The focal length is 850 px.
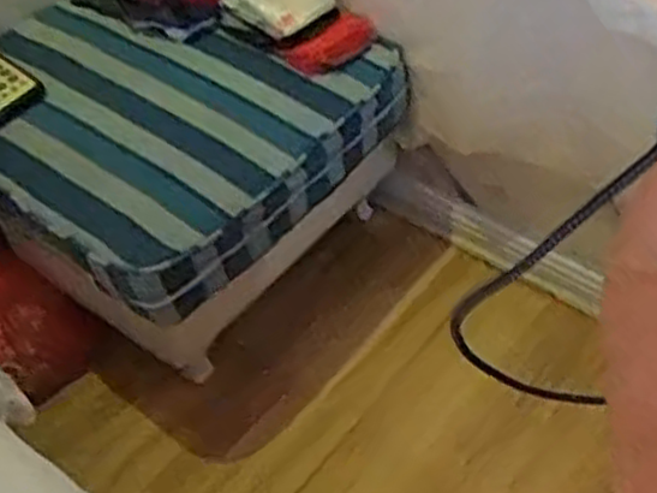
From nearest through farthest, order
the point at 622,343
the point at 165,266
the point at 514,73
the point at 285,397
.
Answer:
1. the point at 622,343
2. the point at 165,266
3. the point at 514,73
4. the point at 285,397

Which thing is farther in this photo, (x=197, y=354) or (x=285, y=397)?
(x=285, y=397)

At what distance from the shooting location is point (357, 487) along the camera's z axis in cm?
140.7

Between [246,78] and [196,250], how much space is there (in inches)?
14.23

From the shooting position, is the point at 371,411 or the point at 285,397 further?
the point at 285,397

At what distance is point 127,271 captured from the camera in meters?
1.195

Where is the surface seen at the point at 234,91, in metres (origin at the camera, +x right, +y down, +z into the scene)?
(-0.159, -0.264, 1.468)

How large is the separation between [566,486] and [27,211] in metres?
0.978

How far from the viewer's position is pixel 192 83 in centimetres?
151.9

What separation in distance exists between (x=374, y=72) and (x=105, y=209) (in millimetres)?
491

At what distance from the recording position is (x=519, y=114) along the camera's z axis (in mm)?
1372

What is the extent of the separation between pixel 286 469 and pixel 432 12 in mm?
793

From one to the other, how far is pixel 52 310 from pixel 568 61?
1006 millimetres

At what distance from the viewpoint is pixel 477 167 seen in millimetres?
1421

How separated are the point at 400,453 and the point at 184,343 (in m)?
0.408

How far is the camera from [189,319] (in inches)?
54.69

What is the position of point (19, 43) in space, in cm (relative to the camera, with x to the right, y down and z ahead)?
(-55.6, -36.6, 157.9)

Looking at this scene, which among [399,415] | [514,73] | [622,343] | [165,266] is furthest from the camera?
[399,415]

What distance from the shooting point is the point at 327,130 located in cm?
136.7

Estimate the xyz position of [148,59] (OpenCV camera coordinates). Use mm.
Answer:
(-324, -338, 1563)

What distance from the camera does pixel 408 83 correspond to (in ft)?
4.840

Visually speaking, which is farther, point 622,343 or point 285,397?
point 285,397

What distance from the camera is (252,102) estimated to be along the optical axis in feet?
4.682
